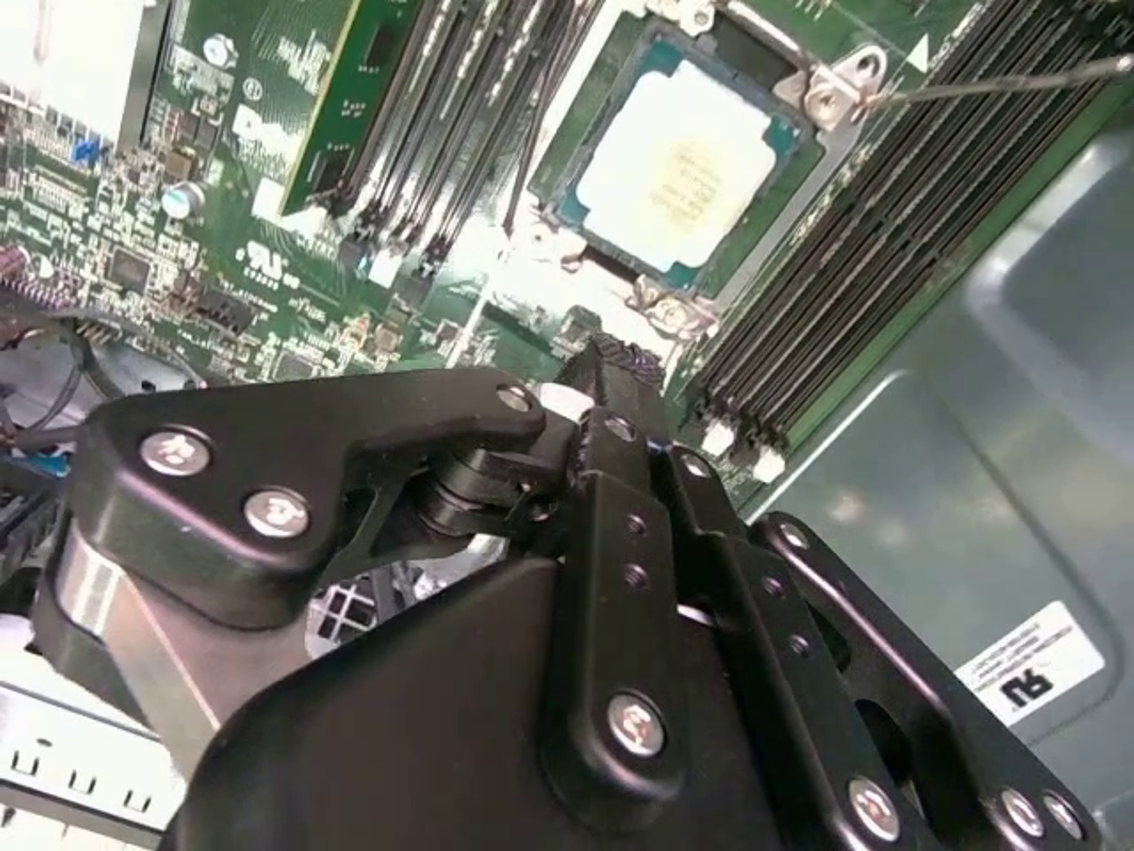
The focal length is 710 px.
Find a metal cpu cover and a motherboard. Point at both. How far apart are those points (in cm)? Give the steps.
Metal cpu cover: at (686, 149), depth ≈ 18.5 cm
Motherboard: at (316, 243), depth ≈ 21.4 cm
Gap in the image plane ≈ 10.9 cm
Depth gap = 21.4 − 18.5 = 2.9 cm
Total distance = √(gap in the image plane² + depth gap²) = √(10.9² + 2.9²) = 11.3 cm
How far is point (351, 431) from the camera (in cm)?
8.6
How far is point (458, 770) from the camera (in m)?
0.058
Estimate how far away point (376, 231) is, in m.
0.202
